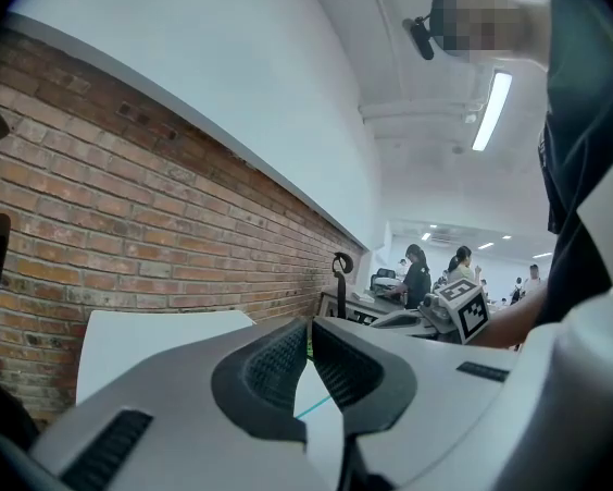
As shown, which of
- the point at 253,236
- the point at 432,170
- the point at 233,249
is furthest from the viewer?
the point at 432,170

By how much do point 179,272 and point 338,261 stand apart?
115.0 centimetres

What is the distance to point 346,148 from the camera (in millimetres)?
1343

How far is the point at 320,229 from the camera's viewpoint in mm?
1460

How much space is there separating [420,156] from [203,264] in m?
3.456

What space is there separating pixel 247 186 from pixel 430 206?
336.6 cm

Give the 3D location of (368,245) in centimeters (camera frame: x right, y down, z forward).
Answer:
(110.0, 0.8, 278.6)

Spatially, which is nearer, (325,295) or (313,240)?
(313,240)

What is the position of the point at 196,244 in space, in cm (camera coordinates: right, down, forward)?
(-44.6, 0.1, 59.2)

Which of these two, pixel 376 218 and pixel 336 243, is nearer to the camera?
pixel 336 243

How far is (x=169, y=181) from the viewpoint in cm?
45.7

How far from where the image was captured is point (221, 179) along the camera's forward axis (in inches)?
24.71

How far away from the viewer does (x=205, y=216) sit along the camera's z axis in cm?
60.8

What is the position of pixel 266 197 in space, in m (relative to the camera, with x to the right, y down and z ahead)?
(-0.221, -0.264, 0.871)

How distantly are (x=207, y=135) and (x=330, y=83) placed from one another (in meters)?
1.116

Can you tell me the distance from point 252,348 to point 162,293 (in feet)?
2.243

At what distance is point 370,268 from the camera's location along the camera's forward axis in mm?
3039

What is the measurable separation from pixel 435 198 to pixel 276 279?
10.952ft

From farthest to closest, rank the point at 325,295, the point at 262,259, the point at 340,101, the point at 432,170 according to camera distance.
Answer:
the point at 432,170 → the point at 325,295 → the point at 340,101 → the point at 262,259

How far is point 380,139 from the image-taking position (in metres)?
2.284

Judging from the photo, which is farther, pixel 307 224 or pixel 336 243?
pixel 336 243

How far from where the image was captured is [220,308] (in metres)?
0.732

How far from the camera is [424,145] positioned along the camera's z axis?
2070 millimetres
